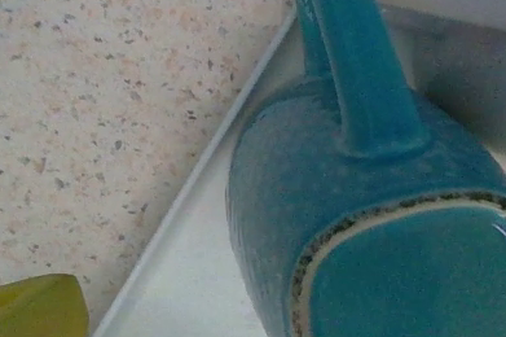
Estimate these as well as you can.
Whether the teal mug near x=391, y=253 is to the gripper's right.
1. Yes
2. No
1

